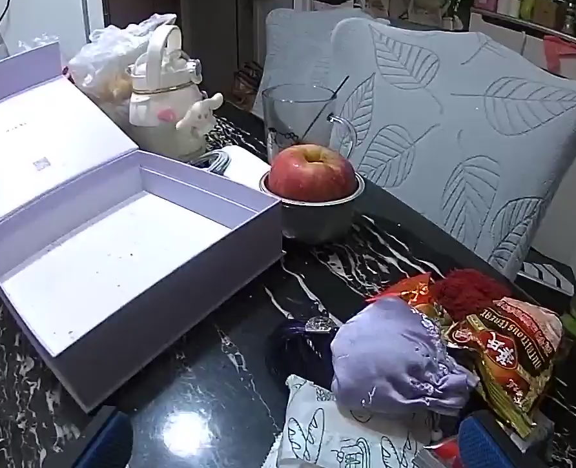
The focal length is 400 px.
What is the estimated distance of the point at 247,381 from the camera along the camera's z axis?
0.830 ft

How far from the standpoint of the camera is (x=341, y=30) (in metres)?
0.605

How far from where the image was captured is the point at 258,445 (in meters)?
0.214

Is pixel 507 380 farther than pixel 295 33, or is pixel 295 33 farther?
pixel 295 33

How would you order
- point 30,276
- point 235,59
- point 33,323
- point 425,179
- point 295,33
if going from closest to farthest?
point 33,323 → point 30,276 → point 425,179 → point 295,33 → point 235,59

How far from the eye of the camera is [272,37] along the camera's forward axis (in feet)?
3.384

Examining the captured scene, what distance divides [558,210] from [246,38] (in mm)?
2486

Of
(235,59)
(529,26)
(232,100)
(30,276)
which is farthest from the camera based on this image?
(235,59)

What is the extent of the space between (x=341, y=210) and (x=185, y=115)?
0.242 metres

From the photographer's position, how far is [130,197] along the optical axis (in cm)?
45.8

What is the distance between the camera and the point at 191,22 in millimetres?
3422

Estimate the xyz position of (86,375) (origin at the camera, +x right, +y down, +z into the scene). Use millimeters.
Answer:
(-130, 86, 218)

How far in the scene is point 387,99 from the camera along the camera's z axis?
584mm

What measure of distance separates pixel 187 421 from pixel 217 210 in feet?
0.738

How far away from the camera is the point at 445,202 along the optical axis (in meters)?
0.512

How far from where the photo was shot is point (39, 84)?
467 millimetres

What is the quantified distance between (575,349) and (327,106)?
35.4 cm

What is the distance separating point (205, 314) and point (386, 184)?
1.249ft

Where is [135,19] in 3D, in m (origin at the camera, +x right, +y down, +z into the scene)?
(-1.444, -2.127, 3.239)

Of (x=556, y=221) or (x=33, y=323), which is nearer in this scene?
(x=33, y=323)

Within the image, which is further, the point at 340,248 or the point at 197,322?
the point at 340,248

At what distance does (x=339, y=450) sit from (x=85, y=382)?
16.5 cm

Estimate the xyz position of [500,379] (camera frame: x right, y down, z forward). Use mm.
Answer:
(108, 70, 170)
